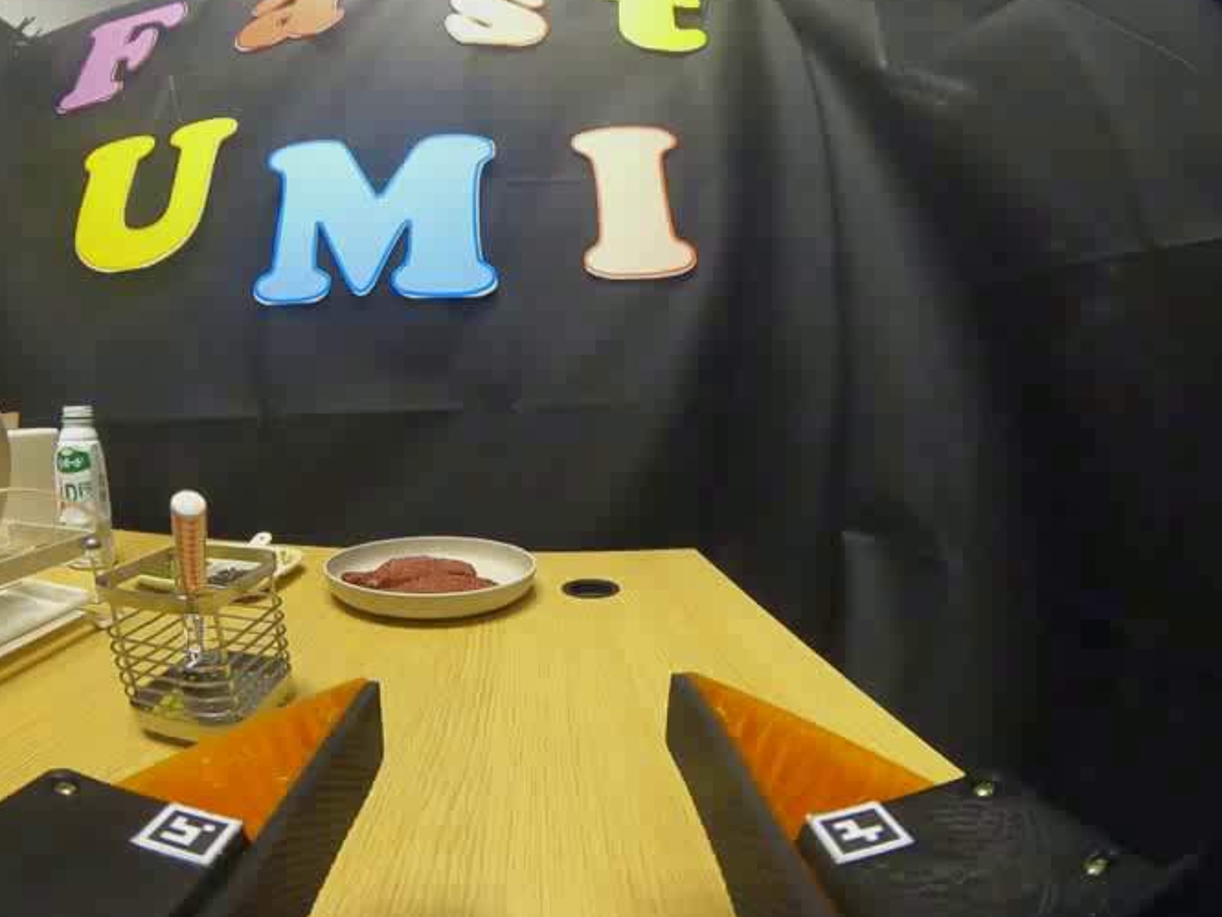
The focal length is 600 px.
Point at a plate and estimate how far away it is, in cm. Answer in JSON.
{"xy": [500, 563], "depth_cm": 59.9}
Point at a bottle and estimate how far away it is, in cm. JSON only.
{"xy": [85, 495], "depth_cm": 50.6}
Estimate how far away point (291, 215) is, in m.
0.779
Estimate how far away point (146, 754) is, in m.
0.214
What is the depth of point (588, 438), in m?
0.824
